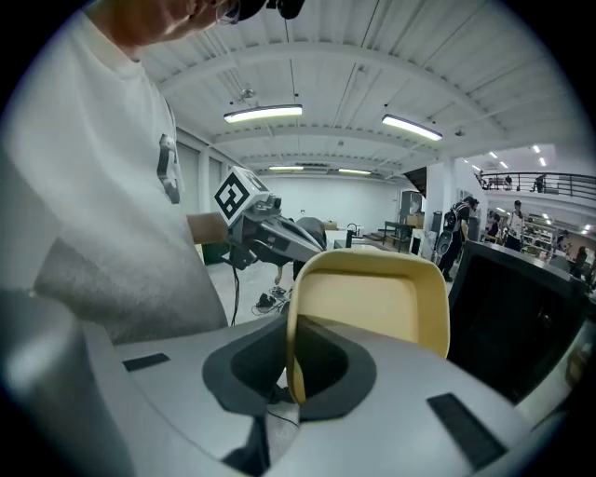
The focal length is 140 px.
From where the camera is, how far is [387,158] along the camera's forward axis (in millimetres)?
3520

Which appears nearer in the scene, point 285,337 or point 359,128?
point 285,337

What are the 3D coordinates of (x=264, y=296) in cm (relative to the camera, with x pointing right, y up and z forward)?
(-38.1, -65.3, 165.3)

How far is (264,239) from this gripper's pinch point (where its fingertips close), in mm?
128

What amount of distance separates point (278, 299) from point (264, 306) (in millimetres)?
224

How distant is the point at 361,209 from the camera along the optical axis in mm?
5118

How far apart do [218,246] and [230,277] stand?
872mm

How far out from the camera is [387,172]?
4.372 meters

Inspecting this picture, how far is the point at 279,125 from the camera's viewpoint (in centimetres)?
239.7

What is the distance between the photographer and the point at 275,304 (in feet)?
5.456

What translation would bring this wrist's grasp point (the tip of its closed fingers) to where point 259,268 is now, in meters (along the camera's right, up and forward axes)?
(-0.694, -0.429, 2.523)

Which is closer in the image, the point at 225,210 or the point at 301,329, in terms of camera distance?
the point at 301,329

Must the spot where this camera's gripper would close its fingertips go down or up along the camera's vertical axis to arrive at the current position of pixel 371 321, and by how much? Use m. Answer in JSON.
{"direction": "down", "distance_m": 0.034}

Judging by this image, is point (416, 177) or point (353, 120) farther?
point (416, 177)

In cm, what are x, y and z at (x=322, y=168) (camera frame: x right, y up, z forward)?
(93.5, 264.3, 453.4)

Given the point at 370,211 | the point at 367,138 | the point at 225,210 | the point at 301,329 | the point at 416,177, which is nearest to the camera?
the point at 301,329

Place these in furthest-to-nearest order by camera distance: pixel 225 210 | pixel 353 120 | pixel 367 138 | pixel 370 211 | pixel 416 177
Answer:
pixel 370 211 > pixel 416 177 > pixel 367 138 > pixel 353 120 > pixel 225 210

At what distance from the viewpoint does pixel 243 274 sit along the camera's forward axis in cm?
240.2

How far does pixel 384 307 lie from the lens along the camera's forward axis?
0.455 ft

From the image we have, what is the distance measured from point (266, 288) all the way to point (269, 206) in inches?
76.55

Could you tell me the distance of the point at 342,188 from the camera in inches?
196.19

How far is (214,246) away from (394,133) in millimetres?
4588

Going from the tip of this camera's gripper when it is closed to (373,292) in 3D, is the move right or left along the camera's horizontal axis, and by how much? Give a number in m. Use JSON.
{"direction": "right", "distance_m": 0.094}

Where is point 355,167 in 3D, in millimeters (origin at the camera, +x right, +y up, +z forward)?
(2050, 2645, 4309)

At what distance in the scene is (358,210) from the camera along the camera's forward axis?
16.853 ft

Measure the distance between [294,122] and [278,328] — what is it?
3315 millimetres

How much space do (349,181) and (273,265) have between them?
14.157 ft
